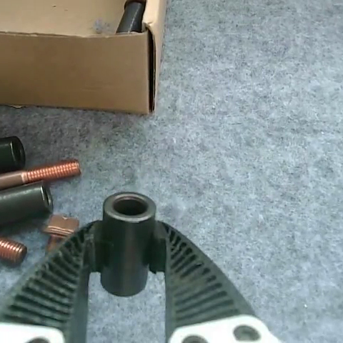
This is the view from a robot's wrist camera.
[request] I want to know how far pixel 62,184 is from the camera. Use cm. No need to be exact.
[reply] Looks like 18 cm.
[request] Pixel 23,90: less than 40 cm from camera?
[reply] Yes
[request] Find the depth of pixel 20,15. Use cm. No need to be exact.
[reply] Looks like 23 cm.
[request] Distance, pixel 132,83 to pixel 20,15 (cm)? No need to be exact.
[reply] Close to 13 cm.
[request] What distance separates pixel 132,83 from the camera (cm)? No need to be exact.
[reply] Pixel 132,83 sits about 17 cm away.
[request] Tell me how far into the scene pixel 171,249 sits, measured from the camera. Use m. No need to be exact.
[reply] Maybe 0.11 m.
